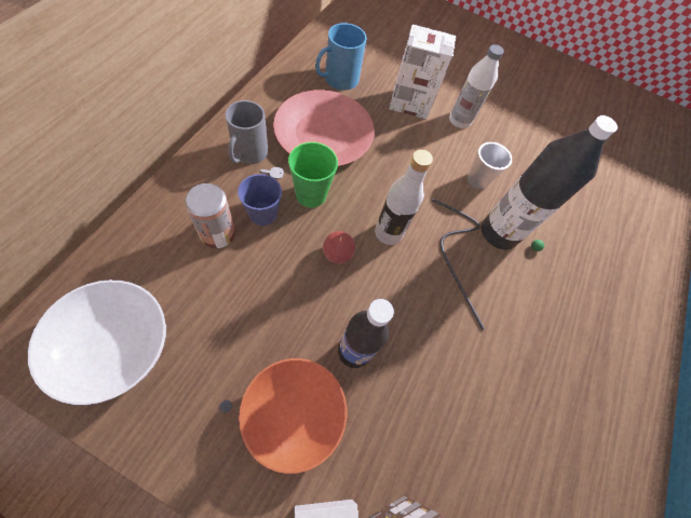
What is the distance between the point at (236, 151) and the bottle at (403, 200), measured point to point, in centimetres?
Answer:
About 37.7 cm.
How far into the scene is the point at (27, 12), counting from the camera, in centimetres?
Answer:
Estimated at 57.2 cm.
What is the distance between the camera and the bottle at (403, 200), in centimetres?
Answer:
Looks like 64.1 cm.
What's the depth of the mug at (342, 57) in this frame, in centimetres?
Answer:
About 86.8 cm.
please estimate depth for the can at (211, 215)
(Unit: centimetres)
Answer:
Maybe 62.0 cm.
